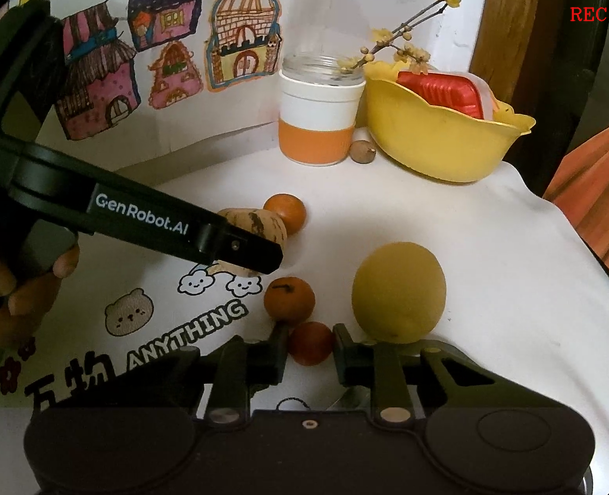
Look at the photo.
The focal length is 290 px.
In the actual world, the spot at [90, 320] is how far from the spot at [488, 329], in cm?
28.2 centimeters
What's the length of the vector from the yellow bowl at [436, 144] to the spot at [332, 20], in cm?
17.6 centimeters
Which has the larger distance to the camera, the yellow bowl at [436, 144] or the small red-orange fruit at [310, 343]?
The yellow bowl
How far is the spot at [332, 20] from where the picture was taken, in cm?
24.5 centimeters
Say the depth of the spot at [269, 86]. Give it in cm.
26.5 centimeters
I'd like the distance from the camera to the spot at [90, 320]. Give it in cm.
15.7 centimeters
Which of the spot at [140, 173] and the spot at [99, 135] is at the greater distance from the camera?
The spot at [140, 173]
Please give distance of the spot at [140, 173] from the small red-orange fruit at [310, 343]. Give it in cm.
22.5 centimeters
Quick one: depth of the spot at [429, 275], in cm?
14.1 centimeters
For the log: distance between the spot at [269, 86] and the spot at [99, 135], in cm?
17.0 centimeters
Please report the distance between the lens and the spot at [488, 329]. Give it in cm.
17.5 centimeters
